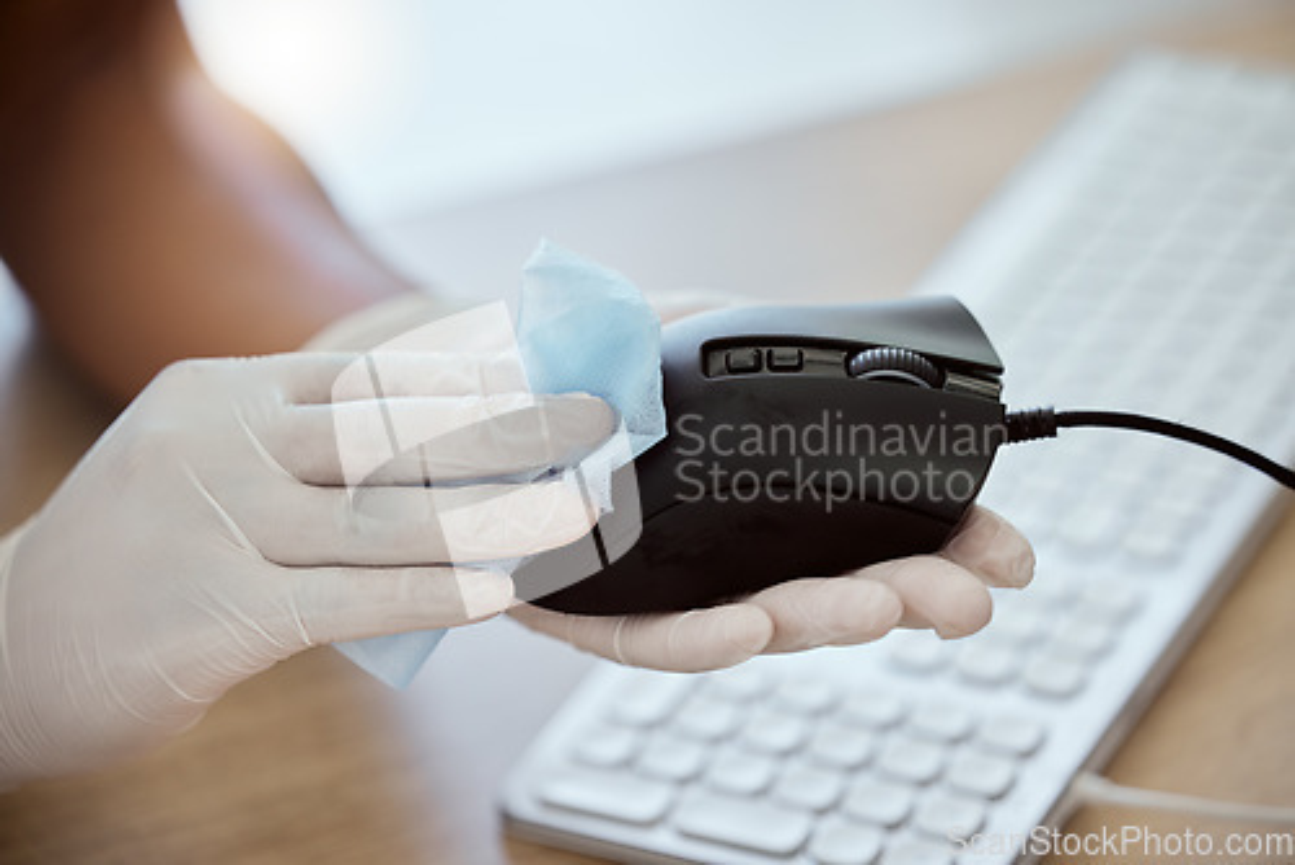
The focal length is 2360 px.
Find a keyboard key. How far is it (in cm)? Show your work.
Pixel: (607, 796)
Endpoints: (540, 788), (669, 804)
Span in the image = sqrt((669 - 540)^2 + (804 - 788)^2) = 130 px
Real span: about 2.9 cm
Distance = focal length * real span / span in the image = 2360 * 2.9 / 130 = 52.6 cm
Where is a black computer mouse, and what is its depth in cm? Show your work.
Pixel: (788, 454)
Endpoints: (519, 594), (990, 350)
Span in the image = sqrt((990 - 519)^2 + (594 - 350)^2) = 530 px
Real span: about 11.1 cm
Distance = focal length * real span / span in the image = 2360 * 11.1 / 530 = 49.4 cm
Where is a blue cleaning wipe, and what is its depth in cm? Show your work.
Pixel: (560, 361)
Endpoints: (394, 687), (622, 278)
Span in the image = sqrt((622 - 394)^2 + (687 - 278)^2) = 468 px
Real span: about 9.9 cm
Distance = focal length * real span / span in the image = 2360 * 9.9 / 468 = 49.9 cm
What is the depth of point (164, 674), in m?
0.516
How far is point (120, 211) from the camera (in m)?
0.721
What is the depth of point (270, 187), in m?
0.749
